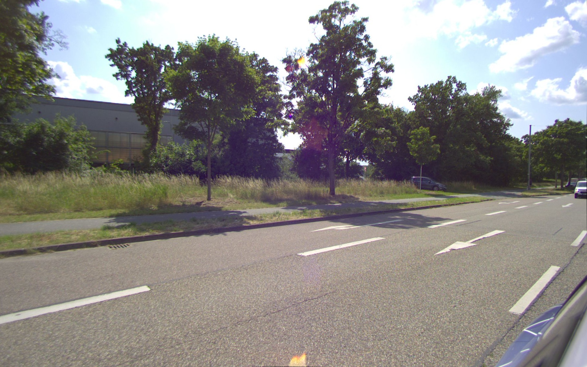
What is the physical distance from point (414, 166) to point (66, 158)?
38.2 m

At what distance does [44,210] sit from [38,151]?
16941 mm

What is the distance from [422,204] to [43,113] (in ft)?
126

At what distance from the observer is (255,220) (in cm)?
1040

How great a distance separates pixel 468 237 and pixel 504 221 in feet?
15.6

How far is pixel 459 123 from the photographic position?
4010cm

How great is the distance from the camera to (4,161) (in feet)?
74.4

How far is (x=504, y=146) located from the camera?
51.0 meters

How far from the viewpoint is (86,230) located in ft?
25.3

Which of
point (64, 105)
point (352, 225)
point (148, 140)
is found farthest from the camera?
point (64, 105)

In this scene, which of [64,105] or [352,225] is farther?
[64,105]

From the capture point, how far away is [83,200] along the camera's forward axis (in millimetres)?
12032

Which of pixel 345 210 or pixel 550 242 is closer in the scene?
pixel 550 242

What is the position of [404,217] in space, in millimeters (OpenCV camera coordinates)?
(4810, 1510, 12714)

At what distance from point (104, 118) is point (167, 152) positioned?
558 inches

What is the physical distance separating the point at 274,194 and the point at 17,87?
12.0 meters

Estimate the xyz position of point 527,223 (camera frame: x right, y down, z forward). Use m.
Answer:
(8.68, 1.53, 11.05)

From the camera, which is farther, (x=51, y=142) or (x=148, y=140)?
(x=148, y=140)

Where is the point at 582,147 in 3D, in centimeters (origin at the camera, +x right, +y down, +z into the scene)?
(4757, -505, 4932)

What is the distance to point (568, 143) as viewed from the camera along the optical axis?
4861cm

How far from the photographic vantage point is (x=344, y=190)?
24.9m

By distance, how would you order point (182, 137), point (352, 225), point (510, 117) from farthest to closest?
point (510, 117), point (182, 137), point (352, 225)

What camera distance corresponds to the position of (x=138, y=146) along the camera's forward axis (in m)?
31.2
